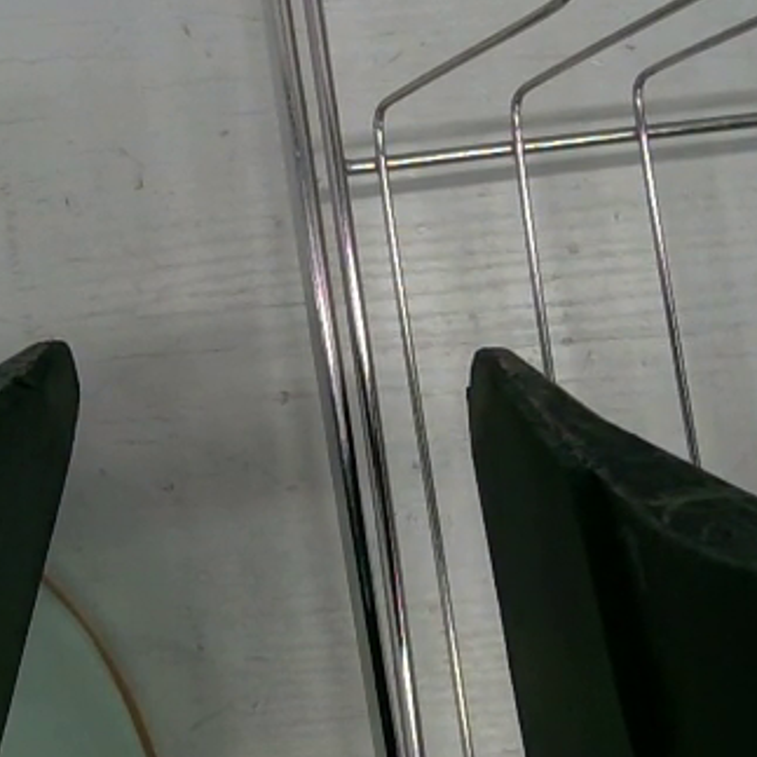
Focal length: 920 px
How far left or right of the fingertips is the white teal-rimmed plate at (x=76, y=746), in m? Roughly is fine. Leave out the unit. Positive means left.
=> 0.04
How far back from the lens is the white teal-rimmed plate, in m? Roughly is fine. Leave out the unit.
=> 0.20
